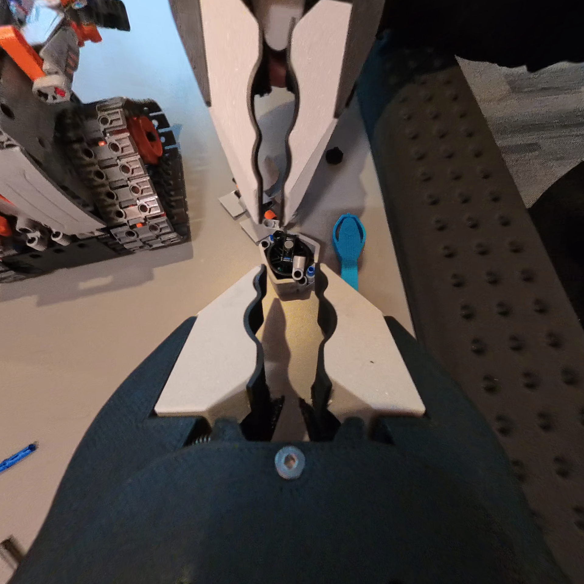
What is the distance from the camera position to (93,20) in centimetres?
15.4

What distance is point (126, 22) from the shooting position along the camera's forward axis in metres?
0.177

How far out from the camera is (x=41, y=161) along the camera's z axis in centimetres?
11.9

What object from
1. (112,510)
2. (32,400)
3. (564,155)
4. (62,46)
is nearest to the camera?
(112,510)

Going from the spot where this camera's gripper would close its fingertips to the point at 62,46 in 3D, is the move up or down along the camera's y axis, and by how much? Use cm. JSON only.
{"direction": "up", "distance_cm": 11.1}

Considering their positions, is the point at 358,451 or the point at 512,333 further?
the point at 512,333

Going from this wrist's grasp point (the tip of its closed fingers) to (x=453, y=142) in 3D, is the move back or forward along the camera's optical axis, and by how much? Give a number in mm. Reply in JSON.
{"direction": "forward", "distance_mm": 49}

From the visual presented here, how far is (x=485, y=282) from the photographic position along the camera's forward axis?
16.4 cm

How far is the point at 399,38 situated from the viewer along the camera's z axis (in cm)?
24.2

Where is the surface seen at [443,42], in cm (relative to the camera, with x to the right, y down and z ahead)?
(14.2, -23.4, 23.0)

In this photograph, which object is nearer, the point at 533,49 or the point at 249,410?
the point at 249,410

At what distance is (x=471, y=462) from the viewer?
52mm

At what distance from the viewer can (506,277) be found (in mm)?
164

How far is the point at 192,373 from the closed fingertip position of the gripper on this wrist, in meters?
0.094

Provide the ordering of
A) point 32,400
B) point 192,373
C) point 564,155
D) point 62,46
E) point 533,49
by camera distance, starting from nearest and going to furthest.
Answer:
point 192,373, point 62,46, point 32,400, point 533,49, point 564,155

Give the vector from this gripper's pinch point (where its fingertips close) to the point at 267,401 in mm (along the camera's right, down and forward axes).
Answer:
(-17, 88, 12)

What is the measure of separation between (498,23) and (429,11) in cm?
5.9

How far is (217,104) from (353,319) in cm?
12.3

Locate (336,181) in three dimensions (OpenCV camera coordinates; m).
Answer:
(0.040, -0.098, 0.218)

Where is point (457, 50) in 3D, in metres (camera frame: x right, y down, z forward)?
(0.159, -0.232, 0.235)

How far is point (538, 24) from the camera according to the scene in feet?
0.677

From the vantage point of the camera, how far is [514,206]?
0.592 ft

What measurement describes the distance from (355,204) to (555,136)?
66.57 inches

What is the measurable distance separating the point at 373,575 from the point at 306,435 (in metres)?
0.130

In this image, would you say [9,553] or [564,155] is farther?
[564,155]

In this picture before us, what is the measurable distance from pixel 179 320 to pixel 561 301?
0.848 feet

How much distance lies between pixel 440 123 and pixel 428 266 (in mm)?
133
